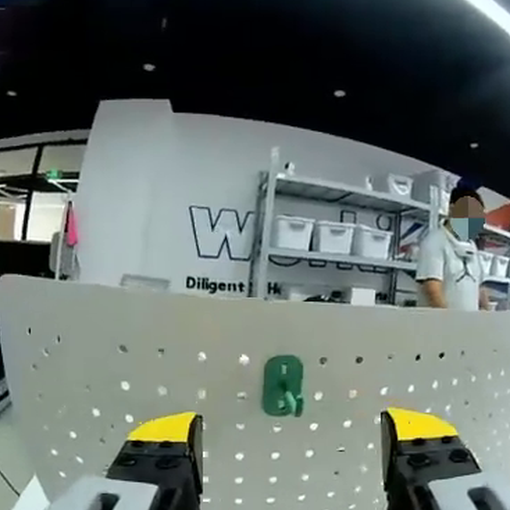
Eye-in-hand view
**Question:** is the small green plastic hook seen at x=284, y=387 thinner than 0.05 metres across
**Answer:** yes

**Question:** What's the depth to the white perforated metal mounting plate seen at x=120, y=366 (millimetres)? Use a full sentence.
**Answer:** The white perforated metal mounting plate seen at x=120, y=366 sits 160 millimetres from the camera.

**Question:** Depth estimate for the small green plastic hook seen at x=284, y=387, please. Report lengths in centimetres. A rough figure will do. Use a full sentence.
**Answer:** Along the camera's viewing axis, the small green plastic hook seen at x=284, y=387 is 18 centimetres out.

